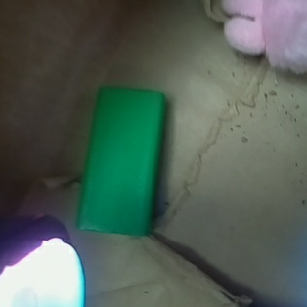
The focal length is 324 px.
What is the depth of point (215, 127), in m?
0.157
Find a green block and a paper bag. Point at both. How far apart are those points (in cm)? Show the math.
Green block: pixel (121, 159), depth ≈ 14.1 cm
Paper bag: pixel (301, 170), depth ≈ 14.8 cm
Gap across the image ≈ 8.2 cm
Depth gap = 14.8 − 14.1 = 0.7 cm
Distance = √(gap across the image² + depth gap²) = √(8.2² + 0.7²) = 8.2 cm
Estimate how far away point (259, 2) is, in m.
0.135
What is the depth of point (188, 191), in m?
0.154
